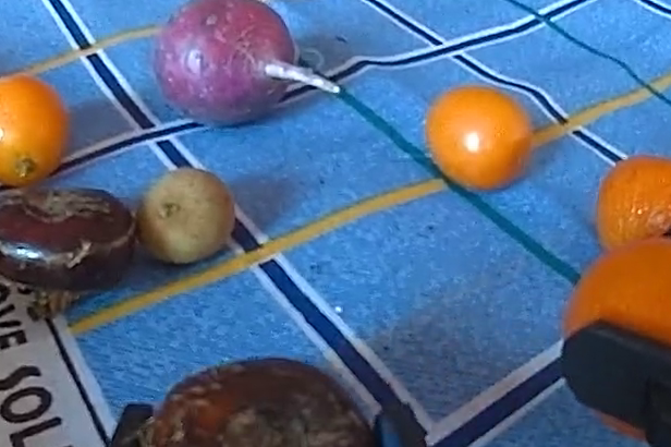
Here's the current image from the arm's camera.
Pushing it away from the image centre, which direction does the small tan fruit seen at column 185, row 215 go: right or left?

left

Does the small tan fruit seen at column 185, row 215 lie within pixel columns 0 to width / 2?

yes

